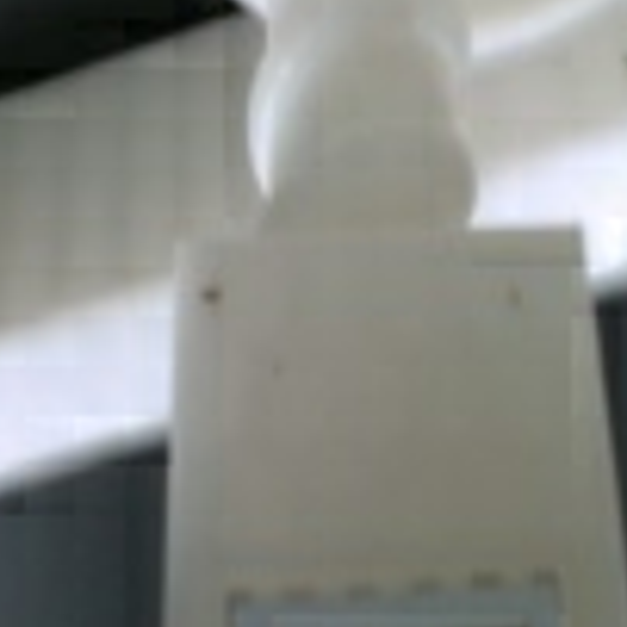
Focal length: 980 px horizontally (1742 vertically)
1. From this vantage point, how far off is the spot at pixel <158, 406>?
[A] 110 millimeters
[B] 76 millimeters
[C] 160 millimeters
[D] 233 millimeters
C
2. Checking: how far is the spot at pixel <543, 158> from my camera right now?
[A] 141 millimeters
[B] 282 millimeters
A
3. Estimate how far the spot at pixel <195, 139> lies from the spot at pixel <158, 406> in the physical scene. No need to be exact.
25 millimeters.
